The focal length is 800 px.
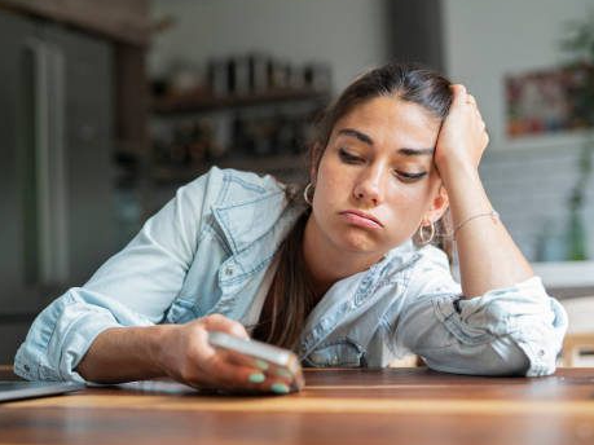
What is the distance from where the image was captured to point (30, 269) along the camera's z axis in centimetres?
358

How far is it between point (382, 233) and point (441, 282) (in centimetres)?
21

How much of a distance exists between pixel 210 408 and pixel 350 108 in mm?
706

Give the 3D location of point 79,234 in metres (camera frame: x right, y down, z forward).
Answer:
(-1.05, 0.06, 3.84)

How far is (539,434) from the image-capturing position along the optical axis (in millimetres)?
566

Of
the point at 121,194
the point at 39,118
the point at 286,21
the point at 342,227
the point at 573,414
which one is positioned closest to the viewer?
the point at 573,414

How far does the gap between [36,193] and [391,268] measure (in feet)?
8.52

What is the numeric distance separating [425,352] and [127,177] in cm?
351

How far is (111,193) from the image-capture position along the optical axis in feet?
13.3

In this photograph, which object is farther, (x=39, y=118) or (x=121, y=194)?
(x=121, y=194)

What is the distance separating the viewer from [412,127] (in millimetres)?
1272

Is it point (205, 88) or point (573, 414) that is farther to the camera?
point (205, 88)

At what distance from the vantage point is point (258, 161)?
18.1 ft

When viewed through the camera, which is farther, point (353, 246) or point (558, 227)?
point (558, 227)

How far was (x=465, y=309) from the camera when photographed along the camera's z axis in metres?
1.16

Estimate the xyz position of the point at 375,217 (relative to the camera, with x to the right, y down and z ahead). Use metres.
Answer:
(0.12, -0.01, 1.21)

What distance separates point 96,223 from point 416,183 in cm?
294

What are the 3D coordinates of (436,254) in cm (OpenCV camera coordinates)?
(26, 6, 147)

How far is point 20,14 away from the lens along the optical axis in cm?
374

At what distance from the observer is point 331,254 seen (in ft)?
4.54

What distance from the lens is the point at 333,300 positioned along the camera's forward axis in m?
1.36

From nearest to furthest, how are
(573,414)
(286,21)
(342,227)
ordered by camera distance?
1. (573,414)
2. (342,227)
3. (286,21)

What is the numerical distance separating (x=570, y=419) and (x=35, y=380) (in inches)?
29.8
